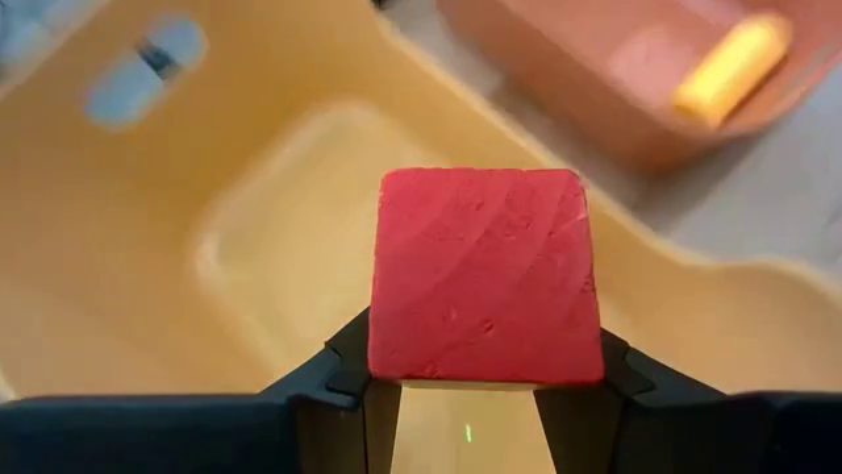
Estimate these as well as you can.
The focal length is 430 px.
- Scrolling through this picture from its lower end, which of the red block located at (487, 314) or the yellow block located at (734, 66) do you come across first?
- The red block.
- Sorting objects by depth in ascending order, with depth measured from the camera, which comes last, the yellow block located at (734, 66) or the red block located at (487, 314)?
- The yellow block.
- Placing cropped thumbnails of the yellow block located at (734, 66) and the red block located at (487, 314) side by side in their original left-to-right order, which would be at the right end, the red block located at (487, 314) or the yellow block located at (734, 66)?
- The yellow block.
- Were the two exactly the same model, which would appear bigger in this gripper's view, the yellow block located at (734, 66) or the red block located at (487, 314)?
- The red block.
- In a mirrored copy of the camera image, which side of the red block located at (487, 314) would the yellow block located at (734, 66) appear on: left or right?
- Left.
